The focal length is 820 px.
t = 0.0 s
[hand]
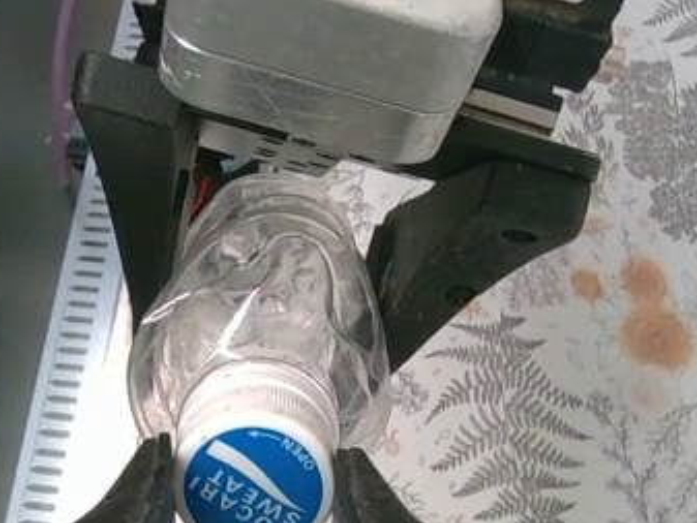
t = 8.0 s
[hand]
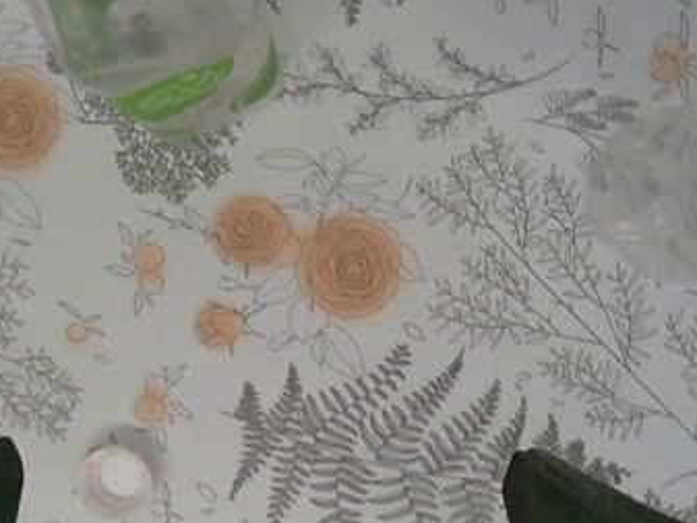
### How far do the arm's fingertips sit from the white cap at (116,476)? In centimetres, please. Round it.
20 centimetres

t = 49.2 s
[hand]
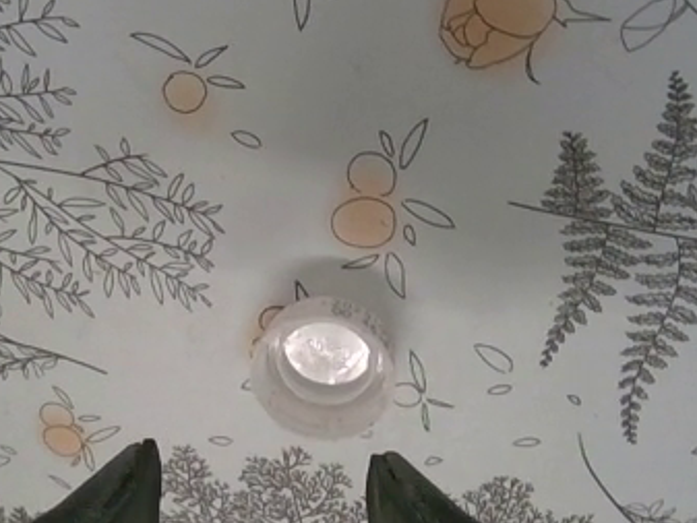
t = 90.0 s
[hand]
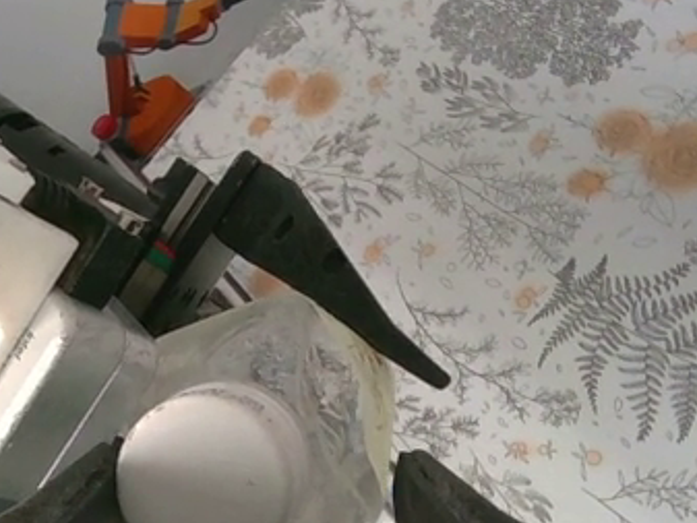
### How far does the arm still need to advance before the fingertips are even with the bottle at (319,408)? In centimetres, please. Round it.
2 centimetres

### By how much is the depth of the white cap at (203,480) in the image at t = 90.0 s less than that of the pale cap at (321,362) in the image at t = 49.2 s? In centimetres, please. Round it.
5 centimetres

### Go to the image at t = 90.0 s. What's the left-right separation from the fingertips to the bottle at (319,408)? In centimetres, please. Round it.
1 centimetre right

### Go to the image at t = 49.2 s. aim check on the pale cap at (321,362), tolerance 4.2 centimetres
Yep

